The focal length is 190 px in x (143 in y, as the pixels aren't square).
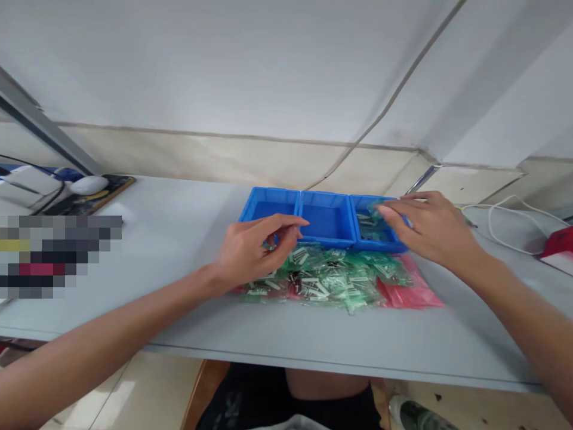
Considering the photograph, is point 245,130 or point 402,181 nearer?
point 245,130

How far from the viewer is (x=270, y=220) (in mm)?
199

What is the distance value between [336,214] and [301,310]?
250 mm

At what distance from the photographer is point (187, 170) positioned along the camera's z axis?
0.519 meters

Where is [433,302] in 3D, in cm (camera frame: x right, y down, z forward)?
(20.7, 16.4, 26.3)

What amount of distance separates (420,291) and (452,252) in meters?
0.104

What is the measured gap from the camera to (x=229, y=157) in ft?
1.566

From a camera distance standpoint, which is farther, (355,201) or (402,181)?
(402,181)

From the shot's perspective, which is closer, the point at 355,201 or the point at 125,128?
the point at 355,201

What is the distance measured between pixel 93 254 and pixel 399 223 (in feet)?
1.781

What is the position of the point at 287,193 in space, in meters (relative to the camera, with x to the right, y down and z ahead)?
(0.003, -0.060, 0.389)

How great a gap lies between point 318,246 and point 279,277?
0.293 feet

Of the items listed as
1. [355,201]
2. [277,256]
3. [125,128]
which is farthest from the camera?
[125,128]

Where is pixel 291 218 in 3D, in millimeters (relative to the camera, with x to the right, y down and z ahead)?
(6, 5, 211)

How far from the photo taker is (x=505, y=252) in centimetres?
36.6

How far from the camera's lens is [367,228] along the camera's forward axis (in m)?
0.369

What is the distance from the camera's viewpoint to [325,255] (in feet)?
0.950

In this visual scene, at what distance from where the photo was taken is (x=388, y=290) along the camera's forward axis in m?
0.264

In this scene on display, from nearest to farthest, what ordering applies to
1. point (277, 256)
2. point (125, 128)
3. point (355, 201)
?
point (277, 256) → point (355, 201) → point (125, 128)

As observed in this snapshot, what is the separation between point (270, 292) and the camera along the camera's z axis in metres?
0.260

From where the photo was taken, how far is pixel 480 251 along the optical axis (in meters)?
0.211

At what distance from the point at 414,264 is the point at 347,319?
169mm

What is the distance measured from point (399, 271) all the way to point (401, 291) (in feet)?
0.122
